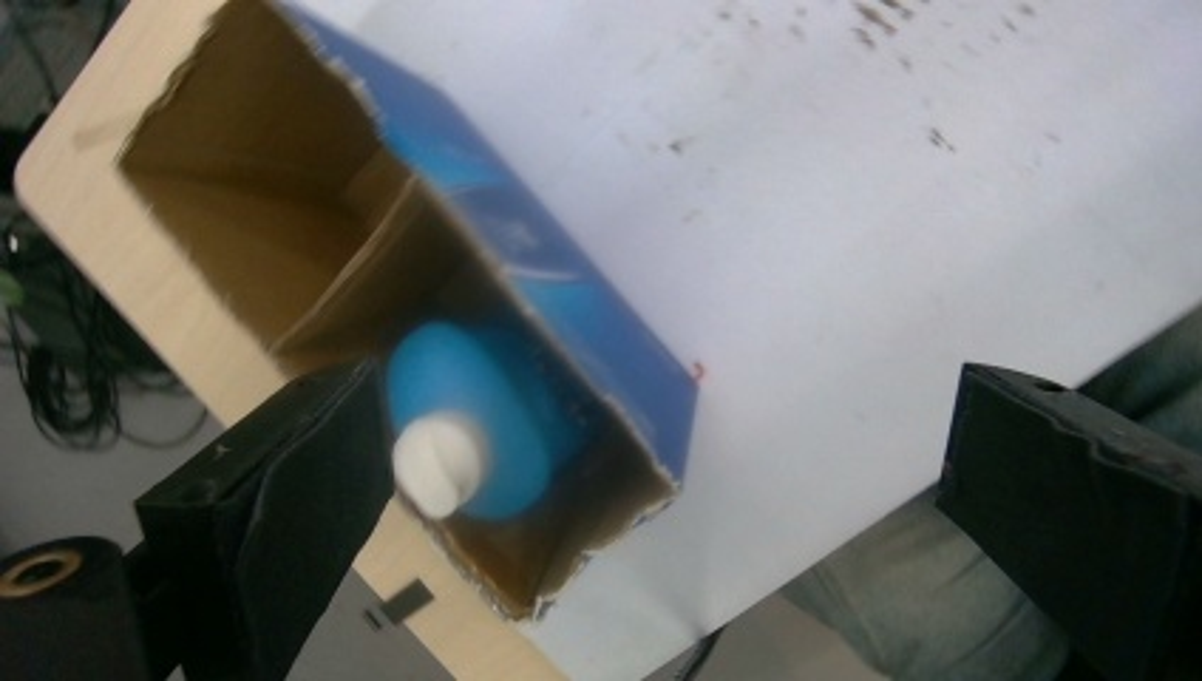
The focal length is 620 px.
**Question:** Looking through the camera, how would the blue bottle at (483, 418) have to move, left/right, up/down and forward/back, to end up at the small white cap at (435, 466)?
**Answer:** 1.2 cm left, 1.3 cm down, 2.2 cm back

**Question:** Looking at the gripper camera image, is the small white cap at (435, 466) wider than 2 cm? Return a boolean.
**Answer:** true

